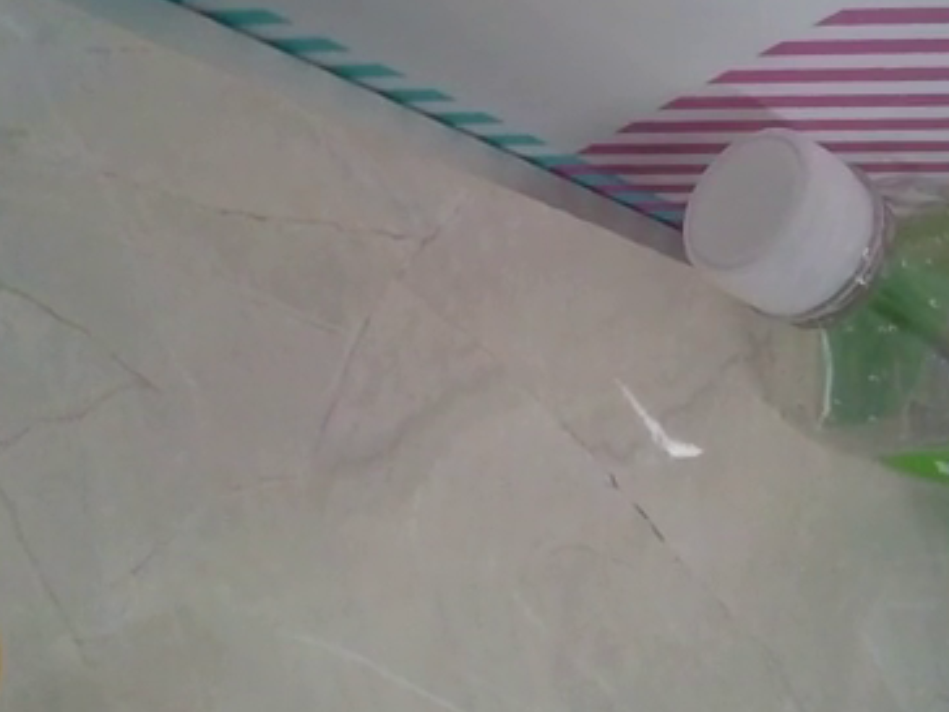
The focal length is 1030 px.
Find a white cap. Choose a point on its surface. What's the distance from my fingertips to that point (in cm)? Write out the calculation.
Where the fingertips would meet: at (502, 617), depth ≈ 9.3 cm
White cap: at (783, 220), depth ≈ 18.3 cm
Forward = object depth - fingertip depth = 18.3 - 9.3 = 9.0 cm
Right of the fingertips ≈ 5.1 cm
Down from the fingertips ≈ -3.7 cm
Straight-line distance = sqrt(forward^2 + right^2 + down^2) = sqrt(9.0^2 + 5.1^2 + (-3.7)^2) = 11.0 cm
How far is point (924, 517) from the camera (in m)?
0.25
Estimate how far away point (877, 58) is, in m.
0.19
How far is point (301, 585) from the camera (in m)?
0.14
